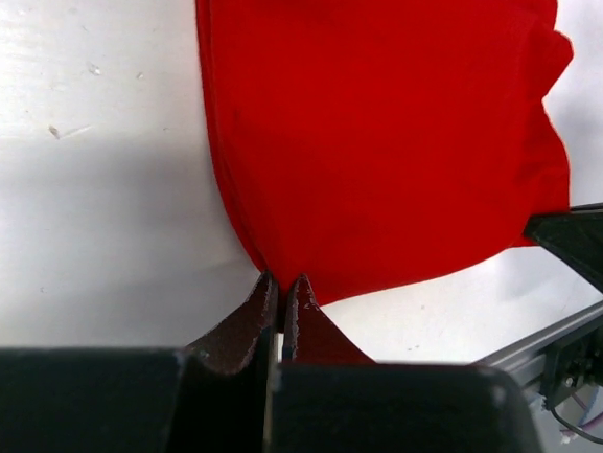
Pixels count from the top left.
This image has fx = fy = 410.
- Euclidean point column 187, row 269–point column 125, row 120 (cm): 6.1
- more distant of point column 125, row 120 / point column 252, row 218: point column 252, row 218
- point column 105, row 180 camera range (cm): 14.3
